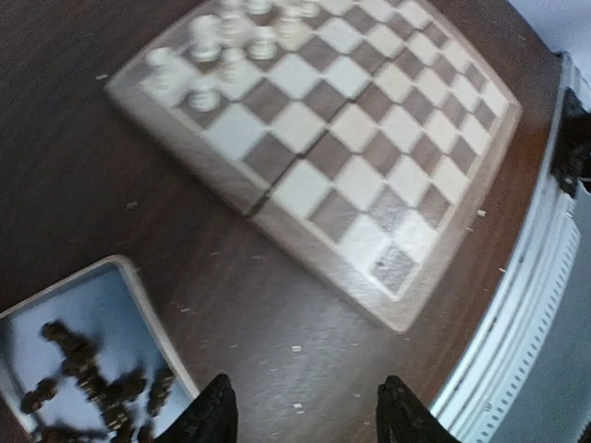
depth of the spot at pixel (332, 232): 0.209m
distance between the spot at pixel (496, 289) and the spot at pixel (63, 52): 0.474m
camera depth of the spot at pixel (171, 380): 0.196m
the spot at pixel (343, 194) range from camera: 0.212m
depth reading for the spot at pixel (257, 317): 0.219m
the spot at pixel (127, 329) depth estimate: 0.193m
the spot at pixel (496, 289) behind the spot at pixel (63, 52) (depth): 0.094m
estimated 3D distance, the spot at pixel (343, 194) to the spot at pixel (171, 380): 0.185m
